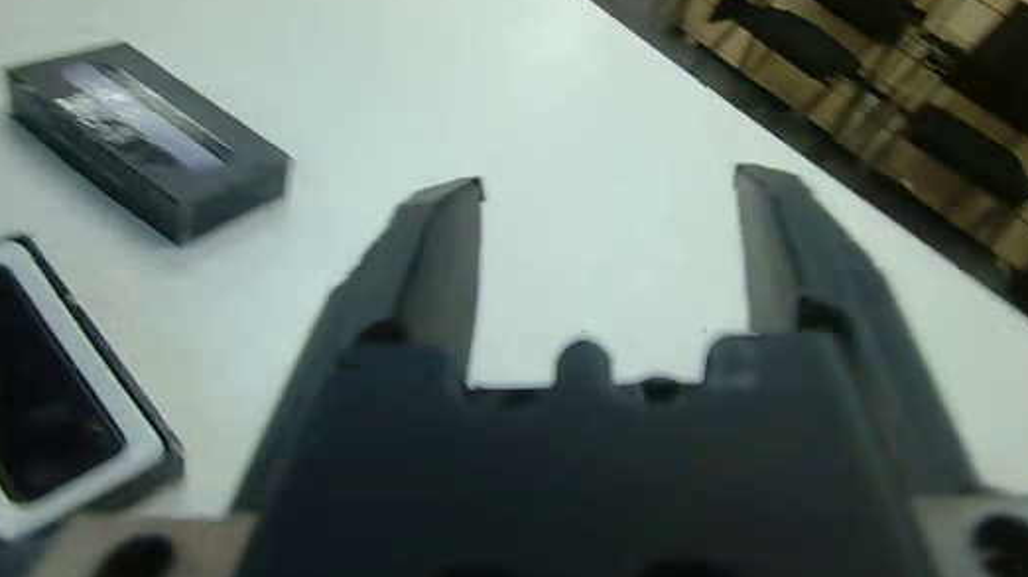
In the real world, how wide is the box at (x=172, y=156) in cm? Round it. Answer in JSON.
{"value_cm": 6}
How far into the scene is the box at (x=172, y=156), counting from the camera in cm? Round it. Answer in JSON.
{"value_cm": 24}
how long the box at (x=172, y=156) is in cm? Round it. Answer in JSON.
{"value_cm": 11}
